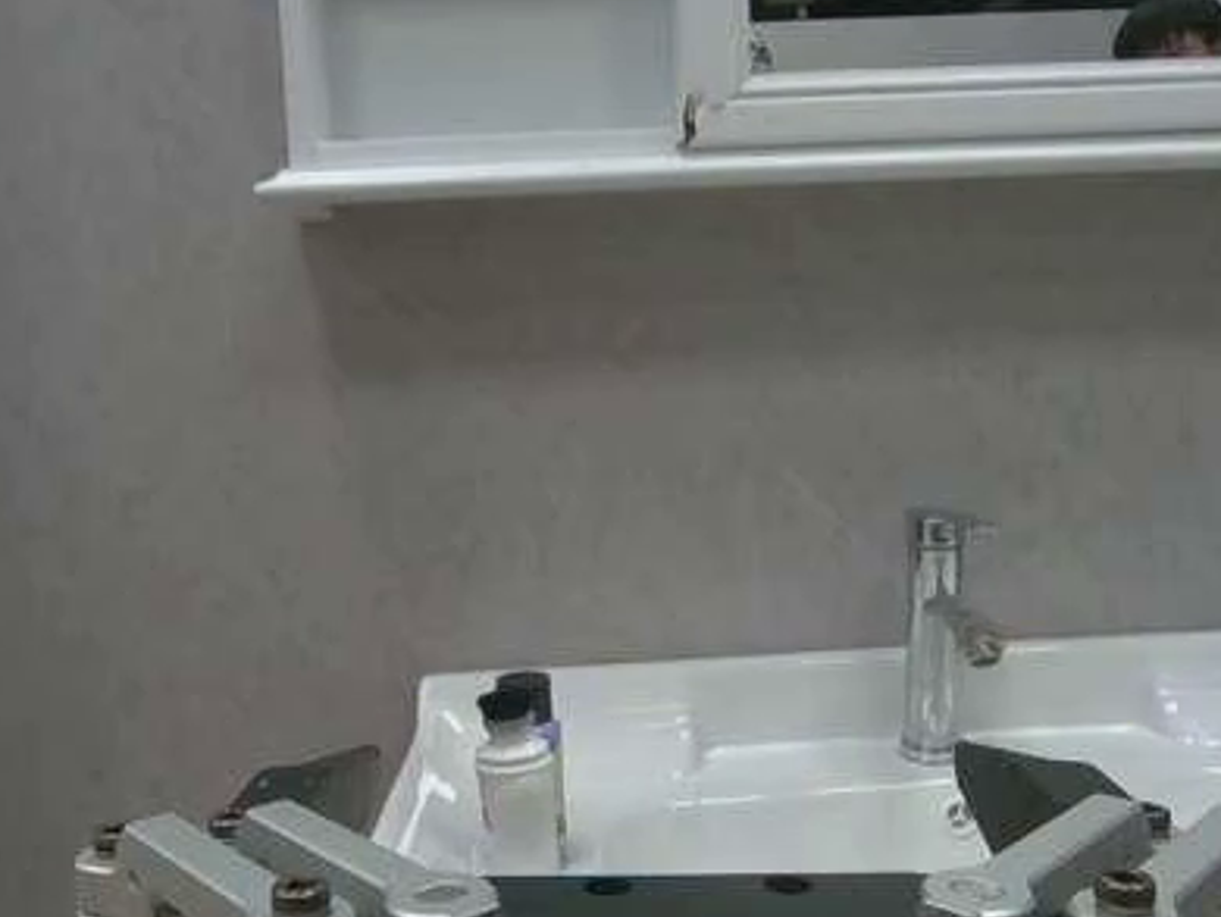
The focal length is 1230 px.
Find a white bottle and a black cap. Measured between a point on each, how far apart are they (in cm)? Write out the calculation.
White bottle: pixel (515, 765), depth ≈ 61.7 cm
Black cap: pixel (543, 712), depth ≈ 64.3 cm
Difference across the image ≈ 2.6 cm
Depth difference = 64.3 − 61.7 = 2.6 cm
Distance = √(difference across the image² + depth difference²) = √(2.6² + 2.6²) = 3.7 cm
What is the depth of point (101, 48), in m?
0.949
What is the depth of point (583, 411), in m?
0.988
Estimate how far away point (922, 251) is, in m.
0.984
